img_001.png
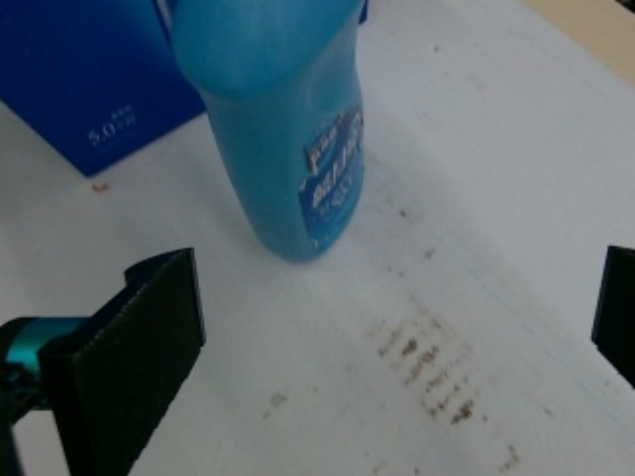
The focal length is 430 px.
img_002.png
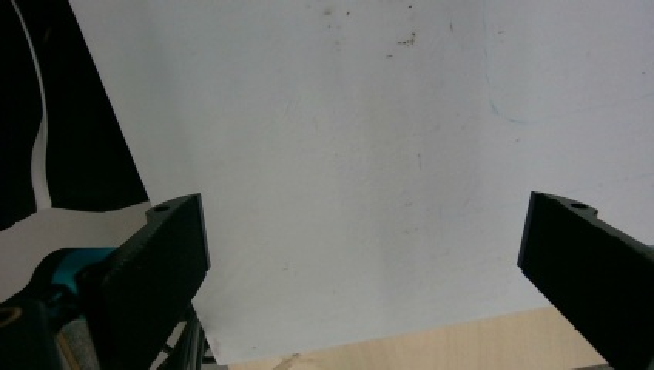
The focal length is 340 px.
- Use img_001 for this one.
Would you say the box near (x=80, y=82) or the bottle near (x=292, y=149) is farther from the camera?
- the box
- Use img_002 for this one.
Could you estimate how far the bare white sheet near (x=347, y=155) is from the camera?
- approx. 11.1 inches
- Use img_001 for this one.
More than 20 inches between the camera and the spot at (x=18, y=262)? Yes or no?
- no
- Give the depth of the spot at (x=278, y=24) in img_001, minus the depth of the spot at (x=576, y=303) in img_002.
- 2.3 inches
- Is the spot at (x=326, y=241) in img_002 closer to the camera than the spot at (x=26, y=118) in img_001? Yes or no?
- no
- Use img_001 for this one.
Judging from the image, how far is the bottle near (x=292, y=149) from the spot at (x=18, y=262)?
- approx. 8.5 inches
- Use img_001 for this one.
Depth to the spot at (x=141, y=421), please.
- approx. 3.0 inches
